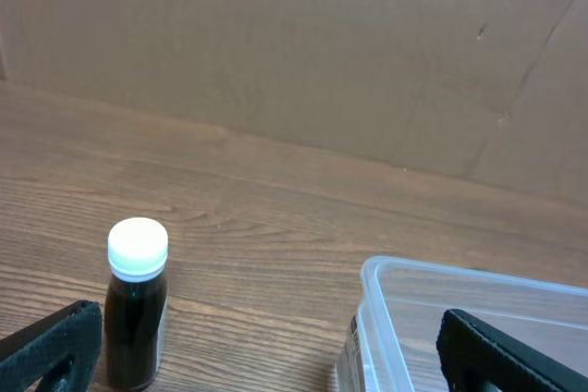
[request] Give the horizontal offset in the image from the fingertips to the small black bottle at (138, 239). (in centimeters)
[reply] Left: 6.6 cm.
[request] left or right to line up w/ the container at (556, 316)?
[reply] Right.
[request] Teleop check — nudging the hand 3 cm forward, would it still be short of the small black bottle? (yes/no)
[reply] Yes.
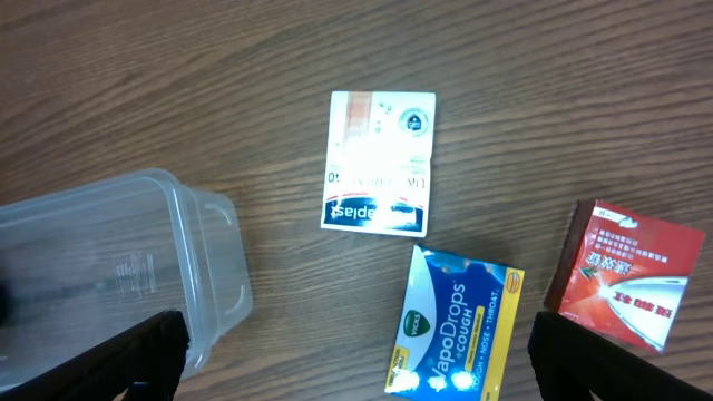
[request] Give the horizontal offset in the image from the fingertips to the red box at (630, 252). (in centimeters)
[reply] Right: 19.0 cm.
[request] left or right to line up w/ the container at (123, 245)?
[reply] Left.
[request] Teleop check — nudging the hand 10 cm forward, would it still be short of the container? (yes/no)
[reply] Yes.
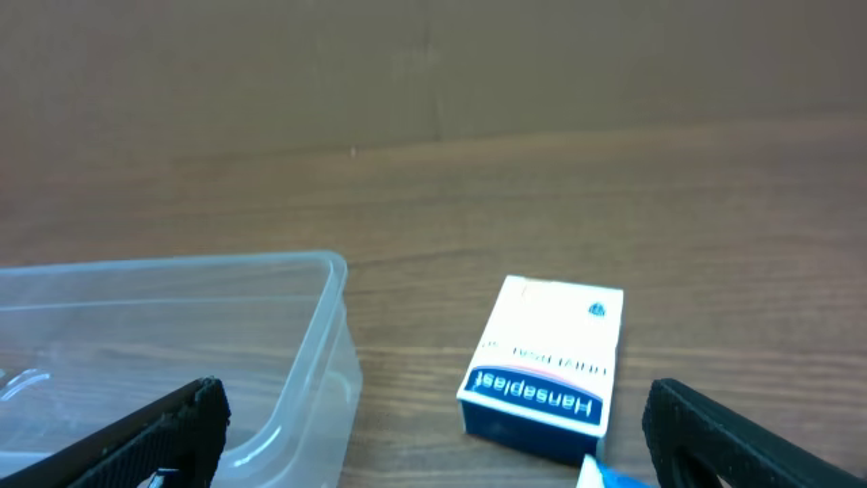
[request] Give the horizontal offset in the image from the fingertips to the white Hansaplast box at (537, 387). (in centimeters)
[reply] Right: 5.9 cm.
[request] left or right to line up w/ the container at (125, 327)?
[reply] Left.
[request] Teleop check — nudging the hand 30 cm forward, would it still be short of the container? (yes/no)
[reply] No.
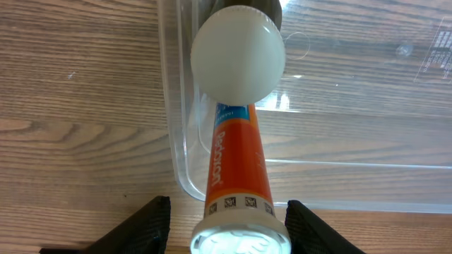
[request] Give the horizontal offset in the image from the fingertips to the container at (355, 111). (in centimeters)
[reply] Right: 11.5 cm.
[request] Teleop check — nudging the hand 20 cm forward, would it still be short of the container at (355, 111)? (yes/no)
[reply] No.
